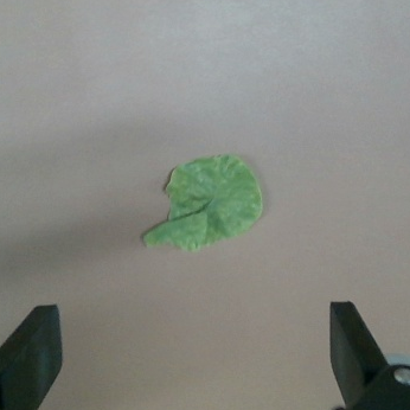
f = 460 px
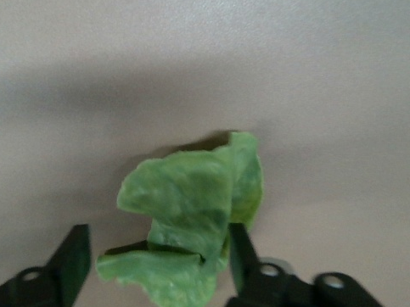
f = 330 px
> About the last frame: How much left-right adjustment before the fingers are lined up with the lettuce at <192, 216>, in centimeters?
Right 1.6 cm.
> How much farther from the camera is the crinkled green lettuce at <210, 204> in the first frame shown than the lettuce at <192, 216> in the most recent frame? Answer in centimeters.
38.6 cm.
